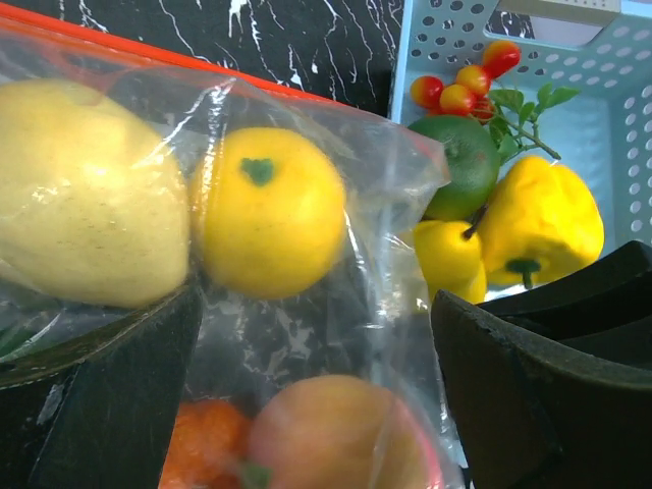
Which border of the image, right or left, is nearer to the green round fruit near <472, 153>?
right

Say someone nudges the green round fruit near <472, 153> straight away from the middle of the picture. Would it slide right or left?
right

